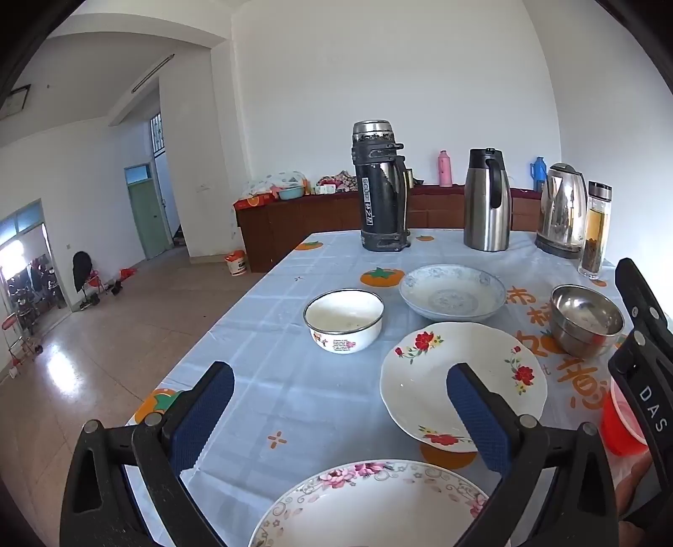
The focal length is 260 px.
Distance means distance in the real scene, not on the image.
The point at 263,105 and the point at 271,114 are 0.18 meters apart.
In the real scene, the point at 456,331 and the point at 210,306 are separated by 2.45 meters, point to point.
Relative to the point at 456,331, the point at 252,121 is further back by 2.18 meters.
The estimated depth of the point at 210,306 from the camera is 2.30 meters.
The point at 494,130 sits 1.84 meters from the camera.
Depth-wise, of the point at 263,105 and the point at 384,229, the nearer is the point at 384,229.
